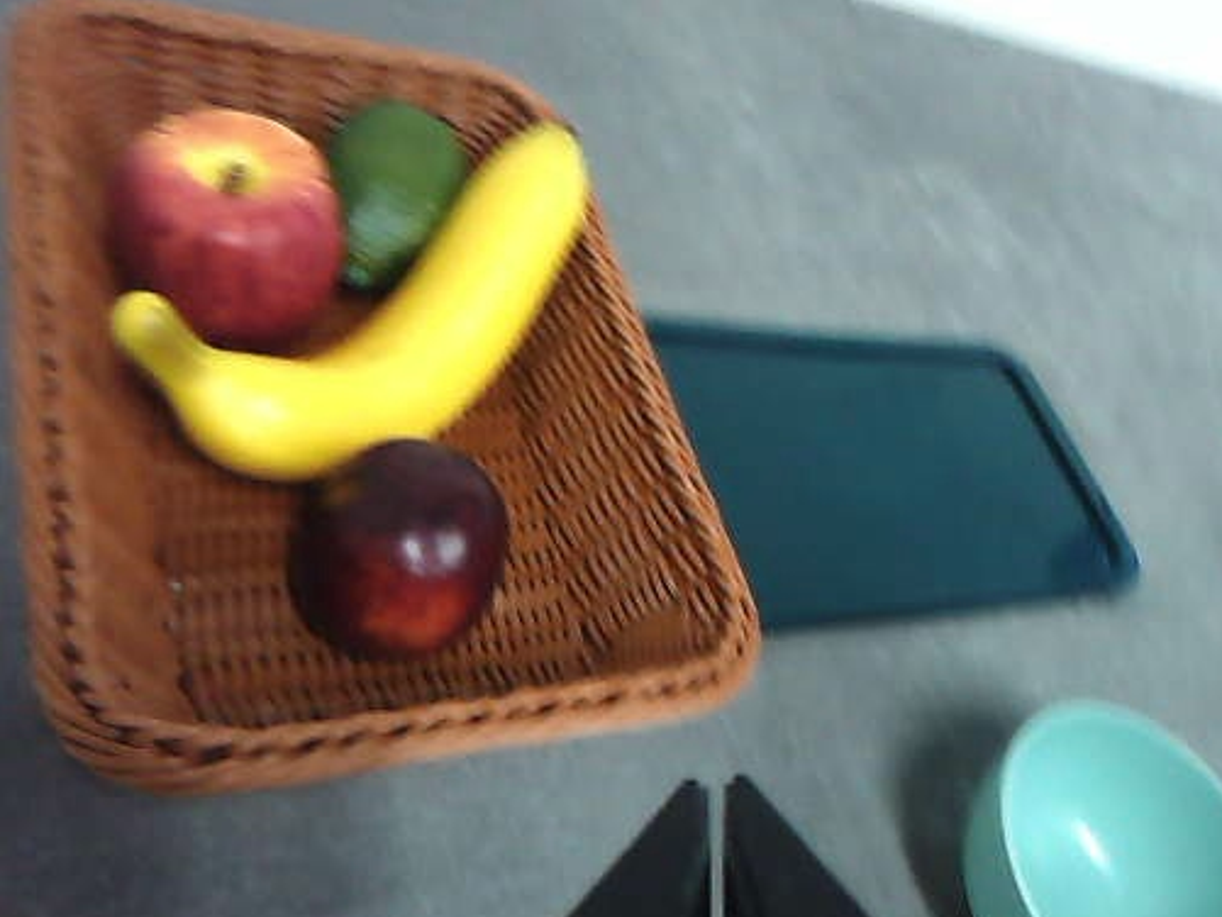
If a scanner read this picture from top to bottom, which of the yellow banana or the plum would get scanned last?

The plum

Starting at the middle of the photo, does the path to the plum head away from or towards the right border?

Away from

If the red apple were slid sideways to the nearer side edge of the photo, which edge would it reach, left or right?

Left

I want a half-size crop that excludes the red apple. Which half do I discard, right or left?

Left

